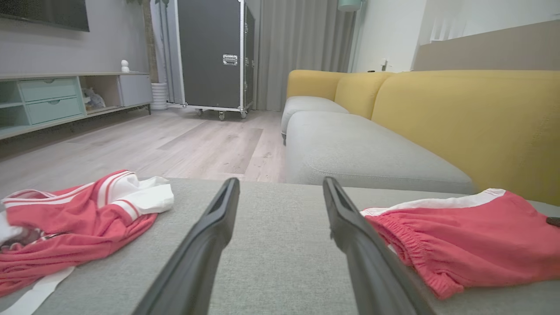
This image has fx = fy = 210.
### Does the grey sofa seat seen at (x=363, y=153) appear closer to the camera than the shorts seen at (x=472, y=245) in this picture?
no

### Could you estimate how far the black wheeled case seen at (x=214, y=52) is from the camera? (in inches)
It's 92.0 in away.

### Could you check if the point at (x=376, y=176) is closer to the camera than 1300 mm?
yes

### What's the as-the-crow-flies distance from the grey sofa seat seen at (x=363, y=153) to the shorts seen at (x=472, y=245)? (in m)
About 0.511 m, straight-line.

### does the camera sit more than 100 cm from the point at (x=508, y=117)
no

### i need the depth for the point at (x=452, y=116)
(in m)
0.833 m.

